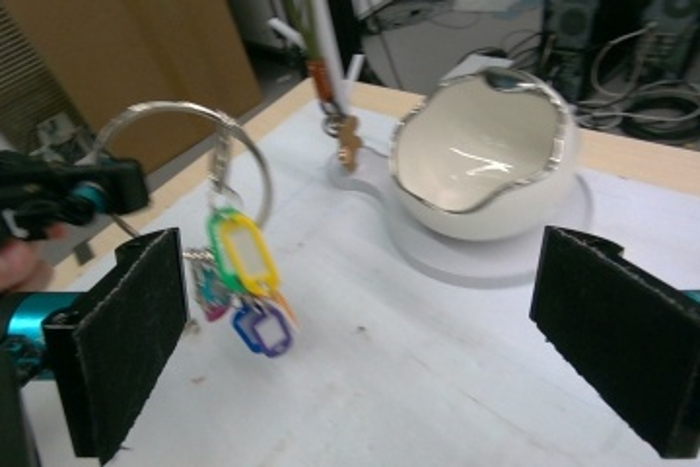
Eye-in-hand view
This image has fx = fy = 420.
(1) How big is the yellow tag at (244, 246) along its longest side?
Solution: 50 millimeters.
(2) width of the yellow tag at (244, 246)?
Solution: 20 millimeters.
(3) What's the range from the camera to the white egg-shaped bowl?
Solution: 357 millimeters.
